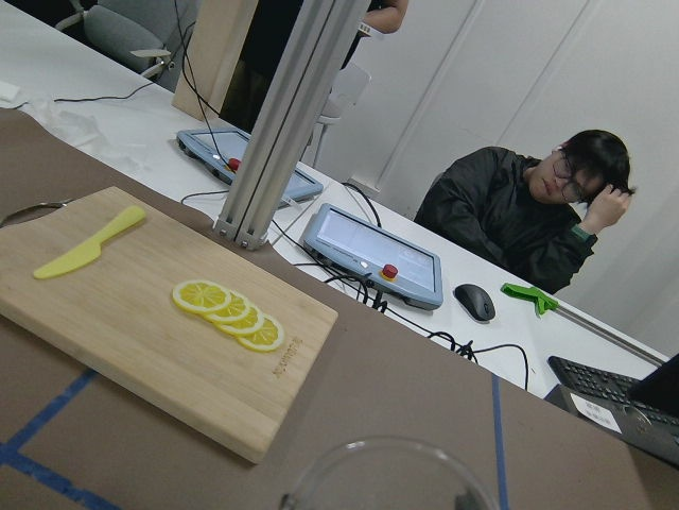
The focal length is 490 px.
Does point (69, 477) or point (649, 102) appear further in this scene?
point (649, 102)

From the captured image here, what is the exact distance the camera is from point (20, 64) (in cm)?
108.2

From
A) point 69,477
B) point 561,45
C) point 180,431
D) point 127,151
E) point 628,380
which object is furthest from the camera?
point 561,45

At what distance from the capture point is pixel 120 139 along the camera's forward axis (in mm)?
1002

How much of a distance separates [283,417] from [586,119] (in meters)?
2.301

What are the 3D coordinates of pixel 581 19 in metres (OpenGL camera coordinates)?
(1.040, 1.008, -2.110)

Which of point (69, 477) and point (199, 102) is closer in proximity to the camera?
point (69, 477)

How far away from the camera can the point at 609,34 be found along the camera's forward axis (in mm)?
2109

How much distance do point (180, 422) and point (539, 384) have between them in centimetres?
72.4

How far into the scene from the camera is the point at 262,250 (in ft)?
2.174

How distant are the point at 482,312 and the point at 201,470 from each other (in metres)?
0.759

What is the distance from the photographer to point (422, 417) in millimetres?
542

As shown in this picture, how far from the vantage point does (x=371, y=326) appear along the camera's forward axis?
643 millimetres

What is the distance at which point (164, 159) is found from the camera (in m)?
1.010

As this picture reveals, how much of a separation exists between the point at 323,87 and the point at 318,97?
1.2 centimetres

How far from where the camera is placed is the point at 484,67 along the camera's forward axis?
227.8cm

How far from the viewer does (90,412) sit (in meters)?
0.380

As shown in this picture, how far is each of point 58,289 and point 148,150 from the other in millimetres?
593

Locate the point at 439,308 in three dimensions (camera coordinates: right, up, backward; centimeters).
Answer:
(20.0, -11.2, -99.4)

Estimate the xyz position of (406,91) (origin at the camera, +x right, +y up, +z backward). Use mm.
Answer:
(321, 786, -2392)

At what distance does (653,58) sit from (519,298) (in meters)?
1.585

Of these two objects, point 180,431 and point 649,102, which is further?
point 649,102

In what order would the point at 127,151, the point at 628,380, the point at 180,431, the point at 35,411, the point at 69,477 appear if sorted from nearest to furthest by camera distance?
the point at 69,477
the point at 35,411
the point at 180,431
the point at 127,151
the point at 628,380
